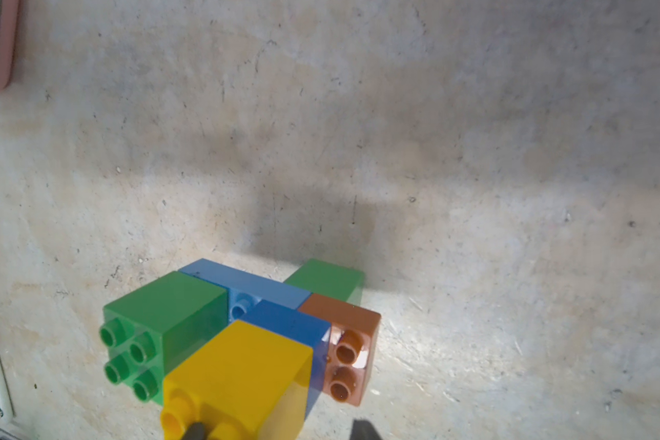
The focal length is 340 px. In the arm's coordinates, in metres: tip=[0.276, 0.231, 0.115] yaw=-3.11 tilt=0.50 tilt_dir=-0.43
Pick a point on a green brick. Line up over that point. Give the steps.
Green brick: pixel (329, 280)
Going straight down, the gripper lands at: (287, 429)
Offset right in the image ≈ -0.018 m, ignoring height (the point only appears right of the landing spot because of the viewpoint)
Offset up in the image ≈ 0.009 m
Image right, in the arm's axes = (cos(yaw), sin(yaw)) = (cos(-3.11), sin(-3.11)) = (-1.000, -0.032)
Image up, in the arm's axes = (-sin(yaw), cos(yaw)) = (0.032, -1.000)
Move = offset right × image right + offset up × image up = -0.018 × (-1.000, -0.032) + 0.009 × (0.032, -1.000) = (0.018, -0.008) m
New position = tip + move = (0.276, 0.231) + (0.018, -0.008) = (0.294, 0.223) m
Length of the move = √(0.018² + (-0.008)²) = 0.01970 m
Lined up before the move (within 0.02 m)? 0.01970 < 0.02, so yes
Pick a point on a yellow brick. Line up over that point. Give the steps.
Yellow brick: pixel (237, 389)
Going straight down, the gripper lands at: (287, 429)
Offset right in the image ≈ -0.011 m
Offset up in the image ≈ 0.013 m
Image right, in the arm's axes = (cos(yaw), sin(yaw)) = (cos(-3.11), sin(-3.11)) = (-1.000, -0.032)
Image up, in the arm's axes = (-sin(yaw), cos(yaw)) = (0.032, -1.000)
Move = offset right × image right + offset up × image up = -0.011 × (-1.000, -0.032) + 0.013 × (0.032, -1.000) = (0.011, -0.013) m
New position = tip + move = (0.276, 0.231) + (0.011, -0.013) = (0.287, 0.218) m
Length of the move = √(0.011² + (-0.013)²) = 0.017 m
Lined up before the move (within 0.02 m)? 0.017 < 0.02, so yes
